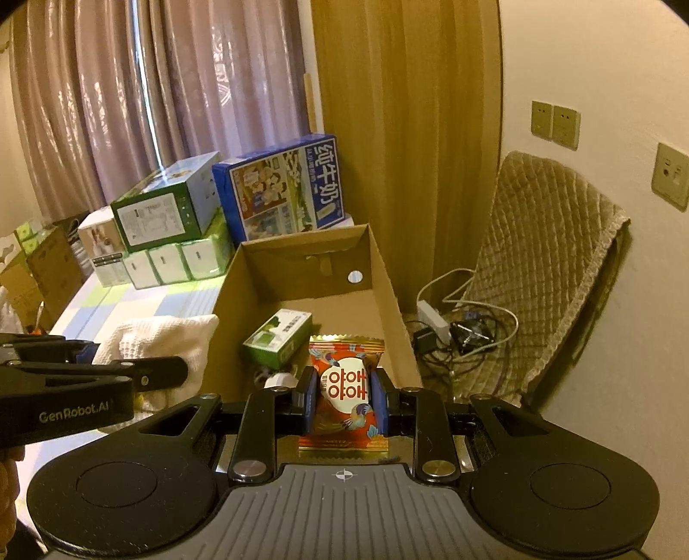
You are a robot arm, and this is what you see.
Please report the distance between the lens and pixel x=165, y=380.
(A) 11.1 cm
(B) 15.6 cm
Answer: B
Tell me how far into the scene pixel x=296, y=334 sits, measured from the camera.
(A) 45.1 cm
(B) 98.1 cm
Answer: A
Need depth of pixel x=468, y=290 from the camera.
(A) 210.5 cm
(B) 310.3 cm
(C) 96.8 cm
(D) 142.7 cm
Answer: C
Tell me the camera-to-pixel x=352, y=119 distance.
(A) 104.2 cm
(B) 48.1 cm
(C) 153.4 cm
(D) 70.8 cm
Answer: D
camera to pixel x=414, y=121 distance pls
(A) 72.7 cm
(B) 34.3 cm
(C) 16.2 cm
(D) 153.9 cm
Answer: A
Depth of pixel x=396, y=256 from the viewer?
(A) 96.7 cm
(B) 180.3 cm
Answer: A
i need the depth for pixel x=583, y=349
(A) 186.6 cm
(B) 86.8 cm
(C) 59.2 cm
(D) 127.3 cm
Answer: C
